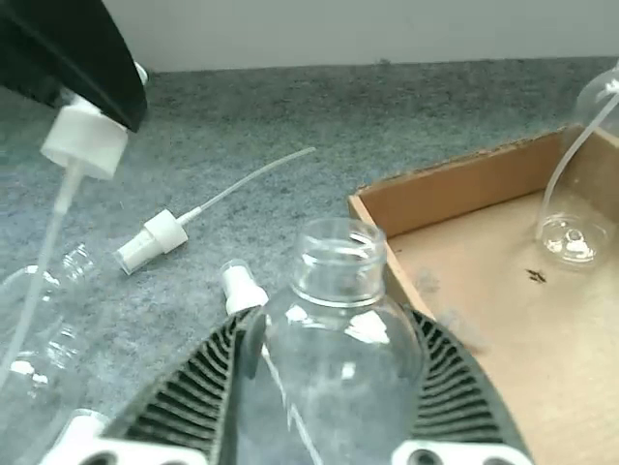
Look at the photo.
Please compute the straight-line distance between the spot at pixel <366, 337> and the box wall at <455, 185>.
18.4 cm
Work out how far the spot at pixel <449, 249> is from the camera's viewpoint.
25.4 cm
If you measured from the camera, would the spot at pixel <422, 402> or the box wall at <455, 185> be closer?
the spot at pixel <422, 402>
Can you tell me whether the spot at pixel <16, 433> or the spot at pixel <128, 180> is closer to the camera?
the spot at pixel <16, 433>
